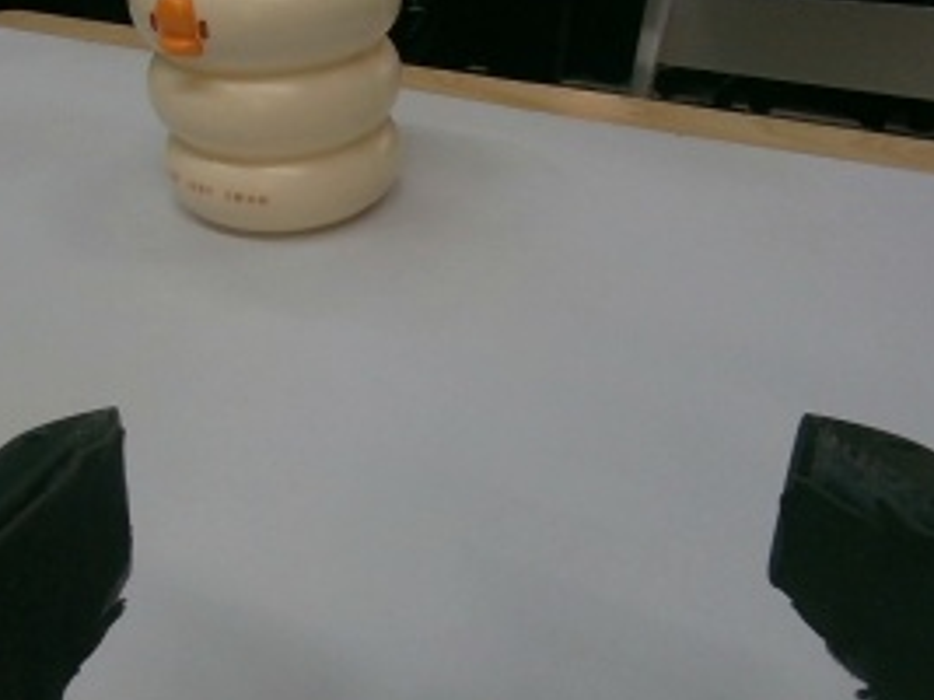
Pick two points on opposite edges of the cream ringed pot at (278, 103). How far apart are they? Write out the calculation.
Actual size ~ 9.1 cm
Edge pixels: (155, 112), (390, 112)
Apparent size = 390 - 155 = 235 px
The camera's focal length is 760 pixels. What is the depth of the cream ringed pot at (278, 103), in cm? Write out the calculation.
Depth = focal length * actual size / apparent size = 760 * 9.1 / 235 = 29.4 cm
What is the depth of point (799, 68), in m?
1.507
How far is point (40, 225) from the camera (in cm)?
32.7
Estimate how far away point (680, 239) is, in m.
0.304
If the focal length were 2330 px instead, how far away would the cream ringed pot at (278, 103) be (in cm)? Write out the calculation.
Depth = focal length * actual size / apparent size = 2330 * 9.1 / 235 = 90.2 cm
